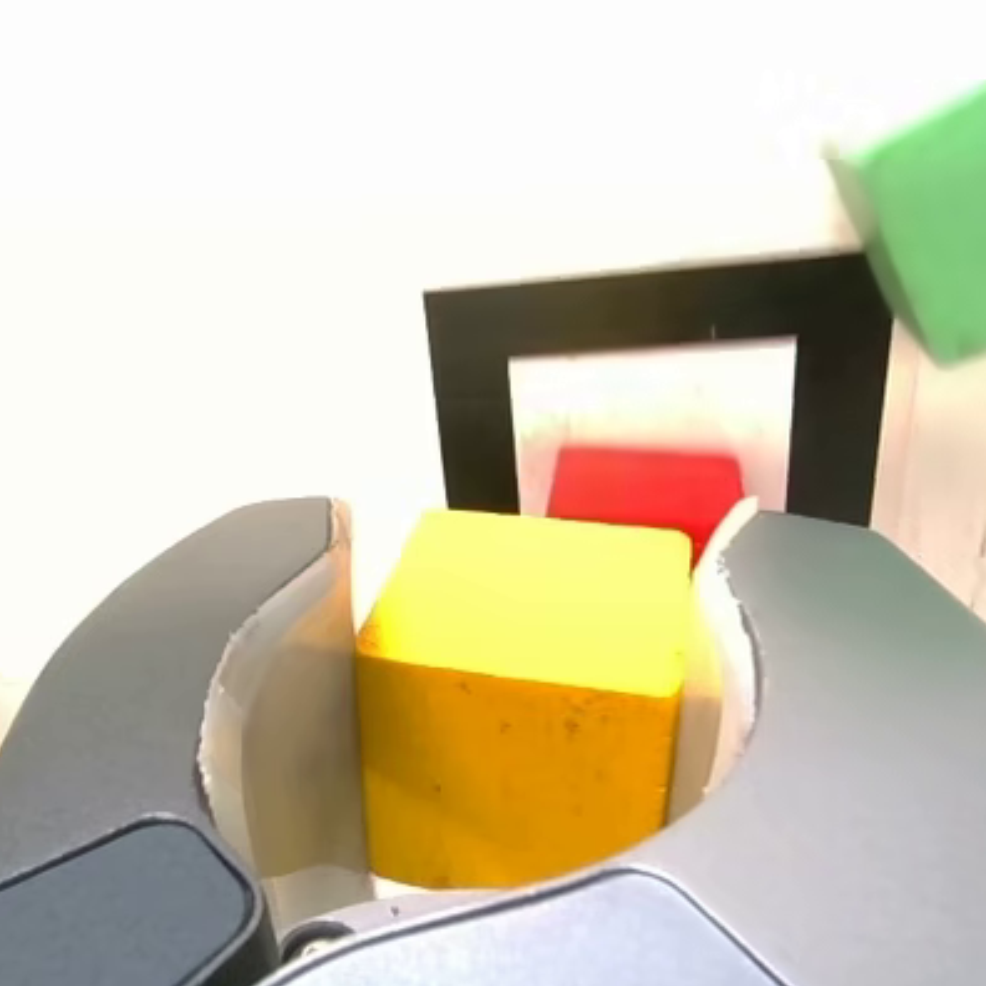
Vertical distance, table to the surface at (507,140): 0 cm
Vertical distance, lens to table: 22 cm
